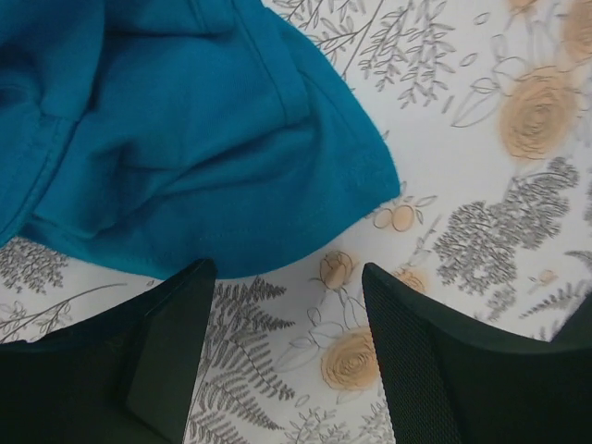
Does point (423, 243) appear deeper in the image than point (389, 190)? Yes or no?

Yes

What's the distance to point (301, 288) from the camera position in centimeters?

16.8

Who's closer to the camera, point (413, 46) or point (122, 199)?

point (122, 199)

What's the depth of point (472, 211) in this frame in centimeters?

17.5

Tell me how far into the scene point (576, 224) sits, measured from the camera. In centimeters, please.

19.3

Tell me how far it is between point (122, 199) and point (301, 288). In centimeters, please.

8.6

